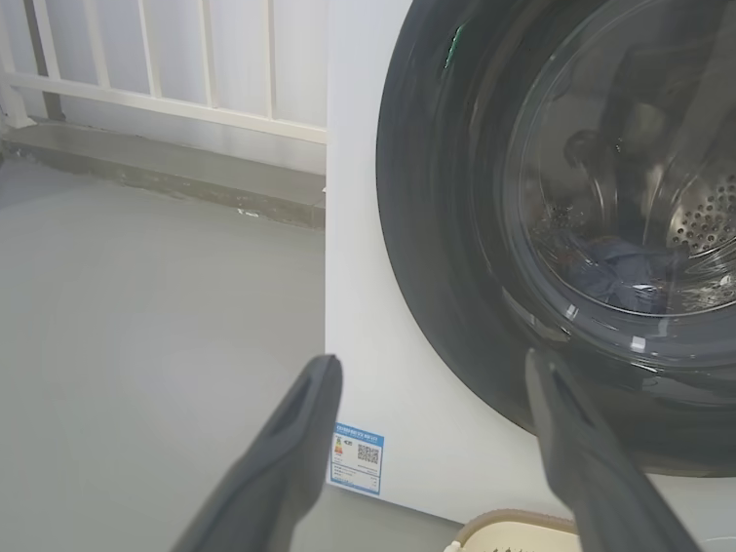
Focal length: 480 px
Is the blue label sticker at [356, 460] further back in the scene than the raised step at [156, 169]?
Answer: no
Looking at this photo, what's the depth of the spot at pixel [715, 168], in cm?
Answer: 31.9 centimeters, roughly.
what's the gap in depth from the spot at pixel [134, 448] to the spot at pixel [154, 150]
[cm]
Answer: Roughly 84.0 centimeters farther from the camera.
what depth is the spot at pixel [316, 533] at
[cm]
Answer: Roughly 57.1 centimeters from the viewpoint.
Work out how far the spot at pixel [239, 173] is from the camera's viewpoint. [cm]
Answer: It's about 142.5 centimeters away.
